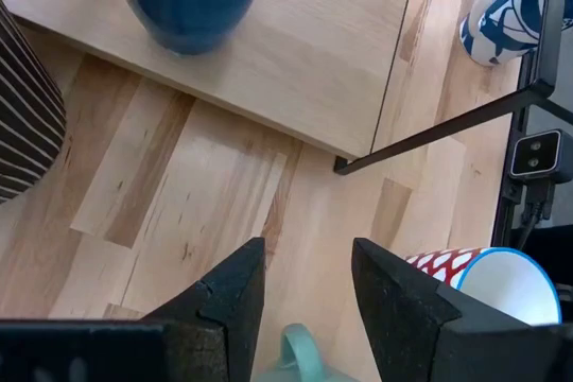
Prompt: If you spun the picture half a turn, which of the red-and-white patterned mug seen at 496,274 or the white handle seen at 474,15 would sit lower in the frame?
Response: The white handle

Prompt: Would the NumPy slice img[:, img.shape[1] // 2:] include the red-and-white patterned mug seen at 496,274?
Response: Yes

